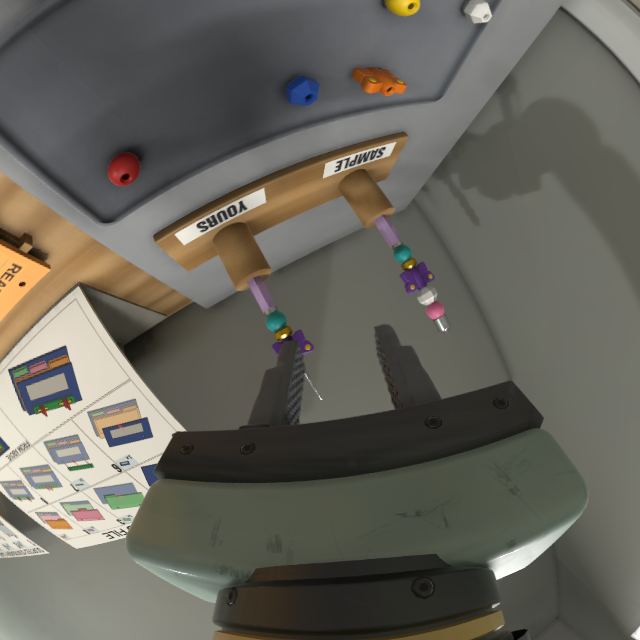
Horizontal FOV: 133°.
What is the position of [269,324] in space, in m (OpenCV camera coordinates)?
(-0.037, 0.003, 0.199)

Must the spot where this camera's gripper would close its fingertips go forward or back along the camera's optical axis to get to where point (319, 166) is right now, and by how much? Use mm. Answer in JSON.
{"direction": "forward", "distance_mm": 21}

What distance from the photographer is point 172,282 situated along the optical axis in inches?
9.53

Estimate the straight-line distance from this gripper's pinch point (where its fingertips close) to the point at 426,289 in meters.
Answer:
0.103

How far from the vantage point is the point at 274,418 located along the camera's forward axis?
9.9 centimetres

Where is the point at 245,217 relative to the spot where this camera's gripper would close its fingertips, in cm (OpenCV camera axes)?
(-6.9, -9.6, 3.7)

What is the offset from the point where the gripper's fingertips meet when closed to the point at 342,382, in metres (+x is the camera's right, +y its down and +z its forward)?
(0.021, 0.073, 0.226)

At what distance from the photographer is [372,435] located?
66 millimetres

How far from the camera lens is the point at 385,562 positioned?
3.2 centimetres

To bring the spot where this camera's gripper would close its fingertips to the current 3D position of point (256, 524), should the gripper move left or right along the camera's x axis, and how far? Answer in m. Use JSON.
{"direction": "left", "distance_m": 0.024}

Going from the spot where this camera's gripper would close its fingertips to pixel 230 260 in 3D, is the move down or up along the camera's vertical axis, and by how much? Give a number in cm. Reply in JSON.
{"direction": "up", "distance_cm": 6.1}

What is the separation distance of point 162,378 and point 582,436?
674 mm

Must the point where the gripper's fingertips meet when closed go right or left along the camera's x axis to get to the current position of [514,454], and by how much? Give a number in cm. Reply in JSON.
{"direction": "right", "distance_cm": 3.3}

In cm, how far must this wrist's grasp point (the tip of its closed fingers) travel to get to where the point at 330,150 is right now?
14.6

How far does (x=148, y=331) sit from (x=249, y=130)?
355 millimetres

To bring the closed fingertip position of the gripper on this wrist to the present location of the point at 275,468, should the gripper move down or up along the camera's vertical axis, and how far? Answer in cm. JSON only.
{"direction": "down", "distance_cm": 2.0}

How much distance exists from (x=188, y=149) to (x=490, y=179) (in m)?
0.343

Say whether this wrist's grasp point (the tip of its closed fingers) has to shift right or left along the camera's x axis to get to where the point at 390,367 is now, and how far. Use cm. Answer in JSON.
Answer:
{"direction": "right", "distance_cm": 1.9}

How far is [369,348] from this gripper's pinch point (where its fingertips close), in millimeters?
245

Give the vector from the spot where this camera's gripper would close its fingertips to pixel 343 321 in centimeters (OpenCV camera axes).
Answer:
(2.3, -1.4, 23.8)
